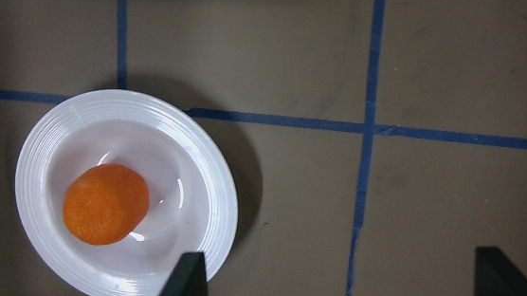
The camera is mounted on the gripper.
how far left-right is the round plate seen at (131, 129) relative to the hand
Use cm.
Best guess: 18.1 cm left.
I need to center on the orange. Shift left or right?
The answer is left.
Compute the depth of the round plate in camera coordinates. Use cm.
42.6 cm, roughly.
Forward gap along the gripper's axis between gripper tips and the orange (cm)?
22.8 cm more.
